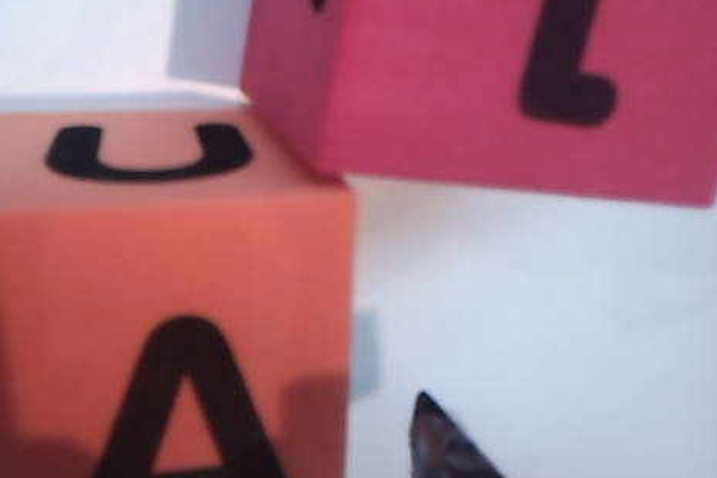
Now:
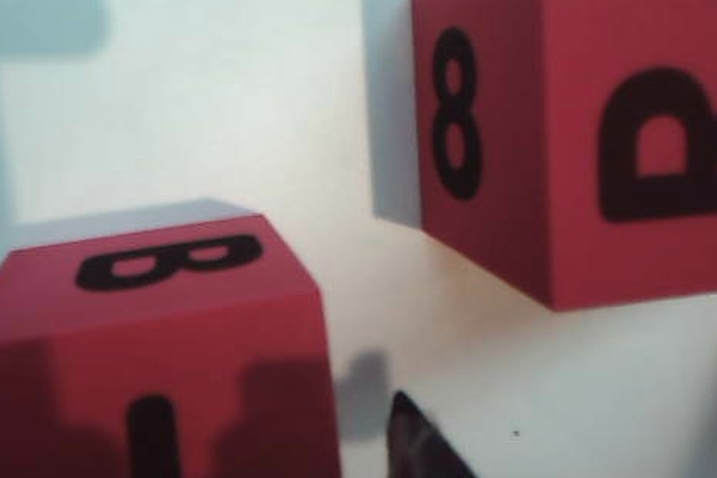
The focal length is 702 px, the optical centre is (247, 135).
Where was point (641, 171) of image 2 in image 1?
out of view
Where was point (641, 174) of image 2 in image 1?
out of view
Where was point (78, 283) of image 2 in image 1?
on the gripper
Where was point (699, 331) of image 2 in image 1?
out of view
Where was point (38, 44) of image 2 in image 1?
out of view
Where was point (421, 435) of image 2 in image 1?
on the gripper
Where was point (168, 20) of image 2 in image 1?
out of view
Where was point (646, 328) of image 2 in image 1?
out of view
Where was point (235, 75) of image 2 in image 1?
out of view
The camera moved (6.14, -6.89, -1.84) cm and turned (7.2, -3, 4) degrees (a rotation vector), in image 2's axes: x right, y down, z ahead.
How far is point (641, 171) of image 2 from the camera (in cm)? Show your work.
Same point in image 1: out of view, so can't triangulate
Estimated depth ≈ 10.1 cm
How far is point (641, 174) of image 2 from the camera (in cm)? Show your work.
Same point in image 1: out of view, so can't triangulate
Estimated depth ≈ 10.1 cm
